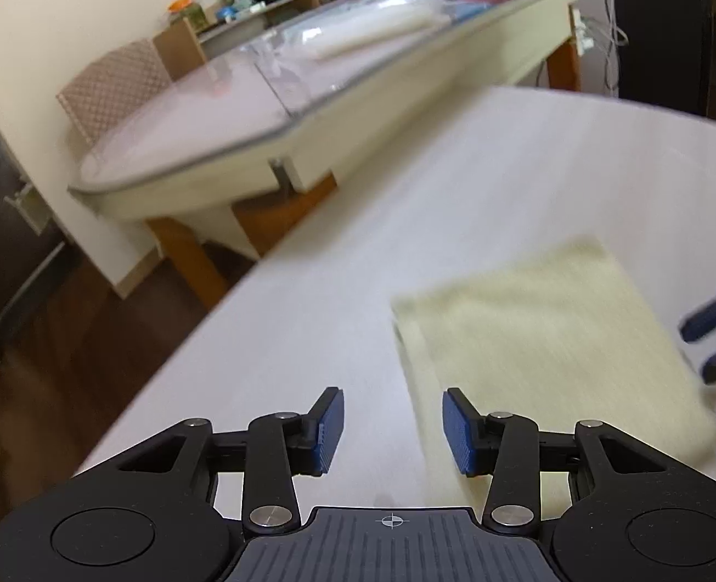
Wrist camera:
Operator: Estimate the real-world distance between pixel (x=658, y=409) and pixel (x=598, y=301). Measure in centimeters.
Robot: Approximately 7.6 centimeters
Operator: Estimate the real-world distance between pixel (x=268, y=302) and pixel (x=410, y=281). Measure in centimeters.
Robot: Approximately 11.2 centimeters
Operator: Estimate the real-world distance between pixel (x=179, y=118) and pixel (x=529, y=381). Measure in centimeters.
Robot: Approximately 53.6 centimeters
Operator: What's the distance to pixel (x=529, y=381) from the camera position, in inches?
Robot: Approximately 7.3 inches
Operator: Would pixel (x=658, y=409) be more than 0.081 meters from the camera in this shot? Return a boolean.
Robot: True
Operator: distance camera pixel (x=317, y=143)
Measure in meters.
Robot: Approximately 0.345 meters
